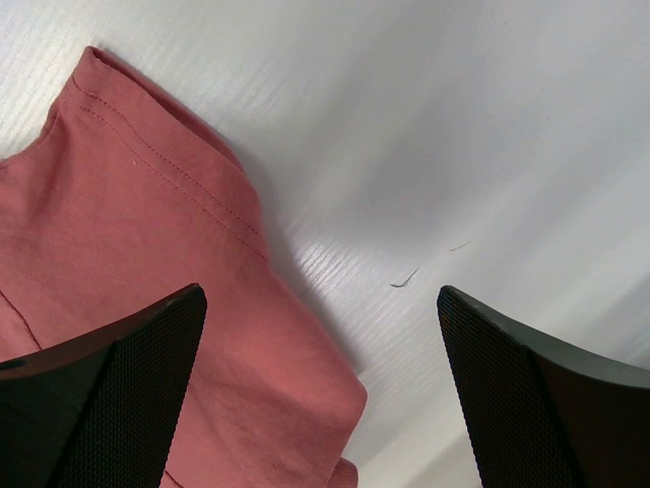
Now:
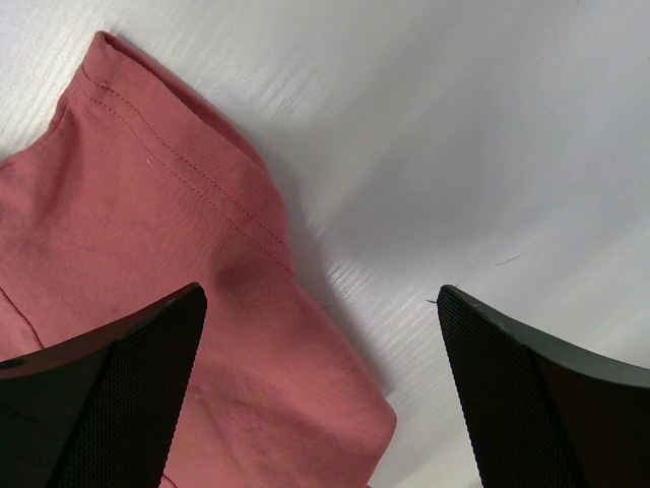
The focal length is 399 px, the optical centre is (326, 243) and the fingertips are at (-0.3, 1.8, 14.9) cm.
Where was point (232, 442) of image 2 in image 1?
[216, 421]
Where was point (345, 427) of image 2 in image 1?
[320, 403]
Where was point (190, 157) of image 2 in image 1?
[173, 158]
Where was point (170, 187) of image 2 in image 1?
[155, 186]
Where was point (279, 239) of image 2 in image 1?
[256, 231]
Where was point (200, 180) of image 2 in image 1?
[183, 179]
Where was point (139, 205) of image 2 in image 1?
[126, 203]
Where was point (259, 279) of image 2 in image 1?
[238, 268]
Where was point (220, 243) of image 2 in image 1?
[202, 235]
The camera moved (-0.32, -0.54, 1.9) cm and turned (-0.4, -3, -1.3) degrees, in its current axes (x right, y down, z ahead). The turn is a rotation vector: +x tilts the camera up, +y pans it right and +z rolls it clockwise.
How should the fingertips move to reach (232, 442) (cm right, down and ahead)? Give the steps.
Same point in image 1: (216, 421)
Lens distortion: small
With the camera's turn undone = (216, 421) rotated by (0.4, 3, 1.3) degrees = (235, 413)
Shift in y = 413 − 442 = -29 px
Pixels from centre = 413 − 243 = 170 px
Depth = (focal length × move down − pixels from centre × move ahead) ÷ shift = (399 × (-0.54) − 170 × 1.9) ÷ (-29) = (-215.46 − 323) ÷ (-29) = -538.46 ÷ (-29) = 18.6 cm
Right of the camera = (x − centre x) × depth ÷ focal length = (232 − 326) × 18.6 ÷ 399 = -4.4 cm
Down from the camera = (y − centre y) × depth ÷ focal length = (442 − 243) × 18.6 ÷ 399 = 9.3 cm
From the fingertips = (right, down, depth) − fingertips = (-4.4, 9.3, 18.6) − (-0.3, 1.8, 14.9) = (-4.1, 7.5, 3.7) cm
Between the fingers? no
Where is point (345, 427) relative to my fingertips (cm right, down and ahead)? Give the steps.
Same point in image 1: (320, 403)
Lens distortion: small
With the camera's turn undone = (320, 403) rotated by (0.4, 3, 1.3) degrees = (337, 400)
Shift in y = 400 − 427 = -27 px
Pixels from centre = 400 − 243 = 157 px
Depth = (focal length × move down − pixels from centre × move ahead) ÷ shift = (399 × (-0.54) − 157 × 1.9) ÷ (-27) = (-215.46 − 298.3) ÷ (-27) = -513.76 ÷ (-27) = 19.0 cm
Right of the camera = (x − centre x) × depth ÷ focal length = (345 − 326) × 19.0 ÷ 399 = 0.9 cm
Down from the camera = (y − centre y) × depth ÷ focal length = (427 − 243) × 19.0 ÷ 399 = 8.8 cm
From the fingertips = (right, down, depth) − fingertips = (0.9, 8.8, 19.0) − (-0.3, 1.8, 14.9) = (1.2, 7.0, 4.1) cm
Between the fingers? no
